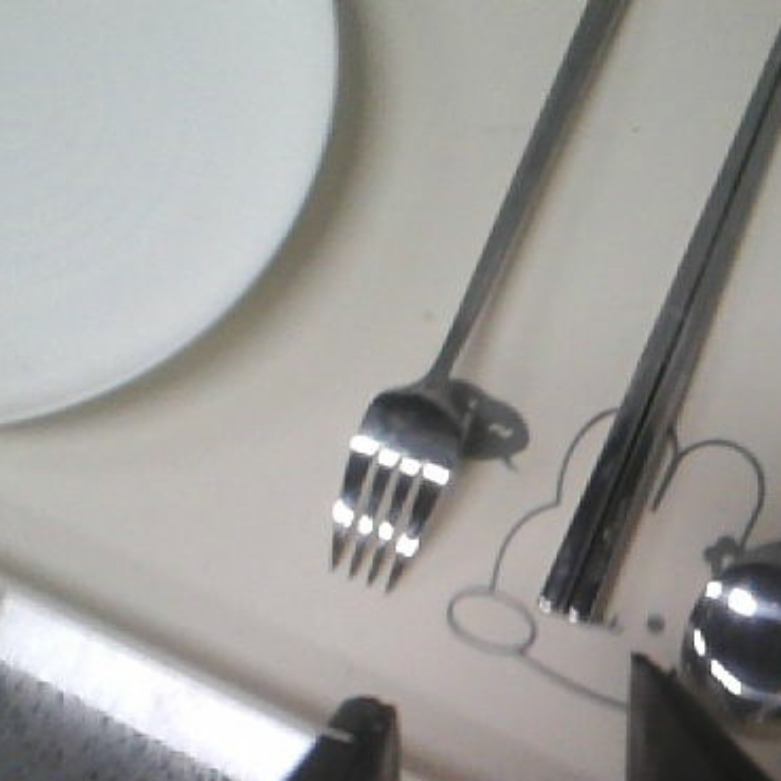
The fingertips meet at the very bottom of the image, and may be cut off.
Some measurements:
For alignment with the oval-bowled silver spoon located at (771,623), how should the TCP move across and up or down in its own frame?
Right by 57 mm, down by 41 mm

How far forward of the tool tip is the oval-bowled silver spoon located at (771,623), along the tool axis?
112 mm

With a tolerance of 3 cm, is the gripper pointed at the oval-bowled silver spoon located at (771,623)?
No

